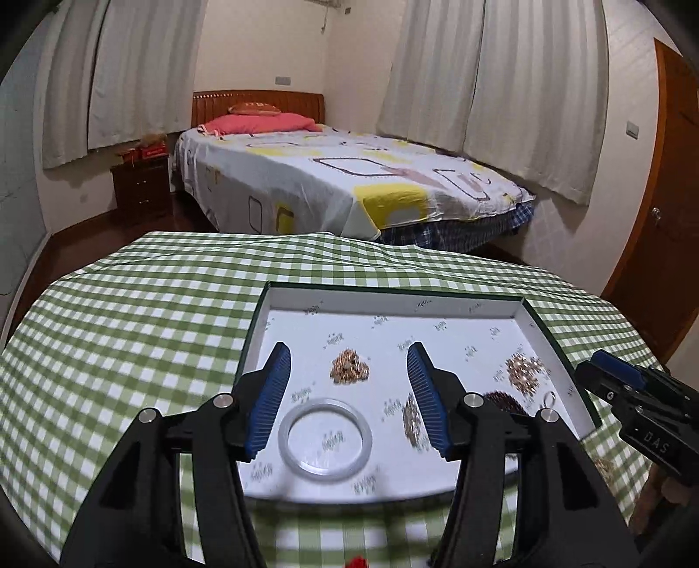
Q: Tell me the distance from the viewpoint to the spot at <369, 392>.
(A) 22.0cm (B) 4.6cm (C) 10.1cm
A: A
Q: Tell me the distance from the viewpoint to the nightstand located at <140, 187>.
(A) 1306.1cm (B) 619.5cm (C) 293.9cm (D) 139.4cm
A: D
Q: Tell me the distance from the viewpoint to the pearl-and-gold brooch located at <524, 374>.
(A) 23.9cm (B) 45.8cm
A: A
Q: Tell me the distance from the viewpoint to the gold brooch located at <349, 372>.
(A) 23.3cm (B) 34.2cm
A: A
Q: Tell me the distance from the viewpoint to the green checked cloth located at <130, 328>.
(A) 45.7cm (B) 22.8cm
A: B
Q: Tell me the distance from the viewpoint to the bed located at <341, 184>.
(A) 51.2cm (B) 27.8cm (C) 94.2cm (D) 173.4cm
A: A
